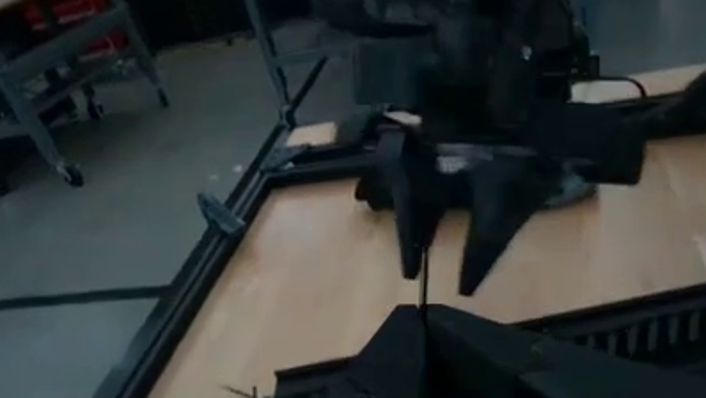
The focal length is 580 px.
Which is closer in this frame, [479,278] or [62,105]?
[479,278]

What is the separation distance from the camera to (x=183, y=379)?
513 millimetres

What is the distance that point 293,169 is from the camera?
2.543 feet

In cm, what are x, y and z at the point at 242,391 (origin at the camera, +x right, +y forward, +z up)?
(-9.3, 48.0, -16.3)

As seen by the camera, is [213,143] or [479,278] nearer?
[479,278]

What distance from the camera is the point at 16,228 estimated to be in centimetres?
298.9

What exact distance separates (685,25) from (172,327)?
297.0cm

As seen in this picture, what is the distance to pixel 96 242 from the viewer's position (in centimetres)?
261.7

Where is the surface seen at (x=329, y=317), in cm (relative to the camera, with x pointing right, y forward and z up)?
(-2.2, 53.0, -11.0)

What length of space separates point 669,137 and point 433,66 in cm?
47.1

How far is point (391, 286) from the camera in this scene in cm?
54.1

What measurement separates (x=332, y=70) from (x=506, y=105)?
3.438 meters

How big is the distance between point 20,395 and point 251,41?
3.581 meters

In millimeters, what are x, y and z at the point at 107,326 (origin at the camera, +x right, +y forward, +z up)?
(-873, 2054, -454)

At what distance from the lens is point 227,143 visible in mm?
3171

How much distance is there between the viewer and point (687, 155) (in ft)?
1.919

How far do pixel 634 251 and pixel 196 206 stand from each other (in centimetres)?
235.4

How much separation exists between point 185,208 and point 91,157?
4.132 ft

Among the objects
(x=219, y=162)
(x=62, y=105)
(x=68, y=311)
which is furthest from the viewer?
(x=62, y=105)

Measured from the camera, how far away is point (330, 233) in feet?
2.128

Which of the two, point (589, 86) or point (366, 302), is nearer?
point (366, 302)

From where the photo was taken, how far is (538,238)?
54.1cm

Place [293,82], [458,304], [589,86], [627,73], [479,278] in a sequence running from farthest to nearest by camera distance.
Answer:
[293,82] > [627,73] > [589,86] > [458,304] > [479,278]
